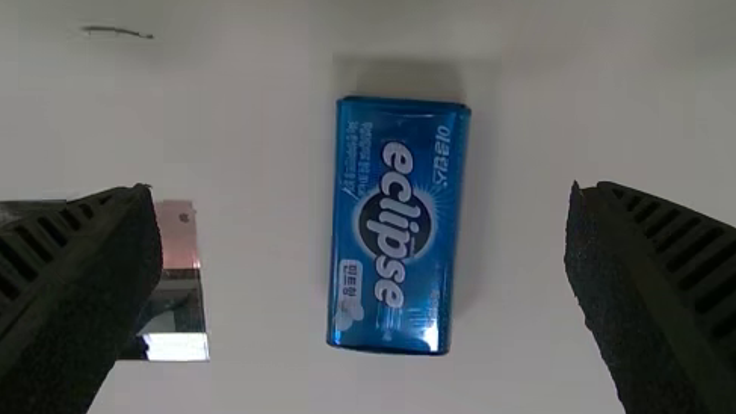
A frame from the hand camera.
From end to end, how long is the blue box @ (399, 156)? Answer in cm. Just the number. 7.8
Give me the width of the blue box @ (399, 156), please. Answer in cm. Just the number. 3.7
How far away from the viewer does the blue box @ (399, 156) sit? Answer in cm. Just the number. 17.6
